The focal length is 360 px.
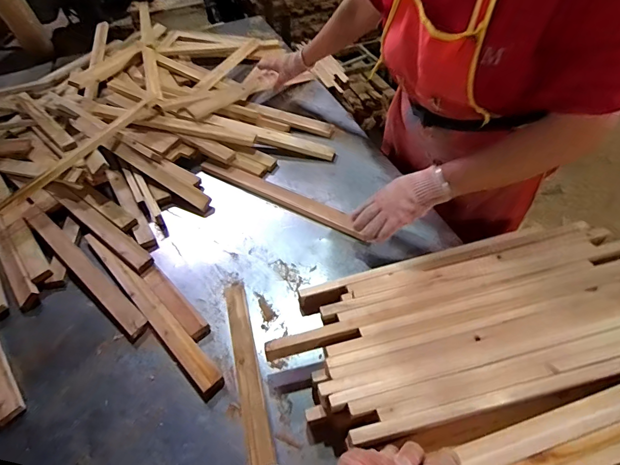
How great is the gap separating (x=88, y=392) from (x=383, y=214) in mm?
611

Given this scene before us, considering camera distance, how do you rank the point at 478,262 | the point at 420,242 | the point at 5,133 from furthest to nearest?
the point at 5,133, the point at 420,242, the point at 478,262

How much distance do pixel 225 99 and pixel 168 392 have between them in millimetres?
836

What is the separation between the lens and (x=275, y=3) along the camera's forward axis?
237.7 cm

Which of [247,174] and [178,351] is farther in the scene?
[247,174]

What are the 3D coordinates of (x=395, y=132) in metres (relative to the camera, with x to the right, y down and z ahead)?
(0.223, -0.266, 0.997)

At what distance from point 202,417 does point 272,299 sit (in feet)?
0.774

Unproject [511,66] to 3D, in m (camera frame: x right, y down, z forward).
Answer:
(0.302, -0.251, 0.580)

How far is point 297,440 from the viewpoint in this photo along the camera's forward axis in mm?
539

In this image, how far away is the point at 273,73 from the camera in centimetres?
121.7

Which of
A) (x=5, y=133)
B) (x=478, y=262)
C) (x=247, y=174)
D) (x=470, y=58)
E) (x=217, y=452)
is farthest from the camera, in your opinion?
(x=5, y=133)

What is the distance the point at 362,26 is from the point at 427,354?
799mm

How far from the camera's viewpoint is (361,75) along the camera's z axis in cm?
208.6

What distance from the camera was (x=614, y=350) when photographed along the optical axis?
0.553 meters

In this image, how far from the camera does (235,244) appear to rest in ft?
2.649

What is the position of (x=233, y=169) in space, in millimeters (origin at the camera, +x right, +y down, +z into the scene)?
(-209, -171, 971)

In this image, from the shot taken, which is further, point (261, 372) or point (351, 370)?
point (261, 372)

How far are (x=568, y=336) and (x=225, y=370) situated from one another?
52.8 cm

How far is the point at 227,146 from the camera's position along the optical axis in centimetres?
99.5

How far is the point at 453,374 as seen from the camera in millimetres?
529

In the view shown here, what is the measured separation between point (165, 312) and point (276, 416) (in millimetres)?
276

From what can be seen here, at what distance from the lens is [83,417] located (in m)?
0.561

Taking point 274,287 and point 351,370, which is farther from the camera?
point 274,287
